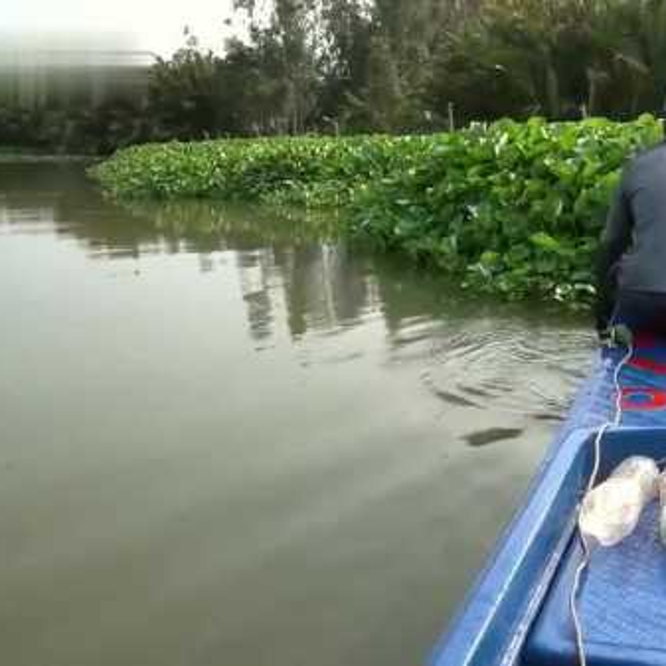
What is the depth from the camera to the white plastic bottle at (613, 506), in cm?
206.6
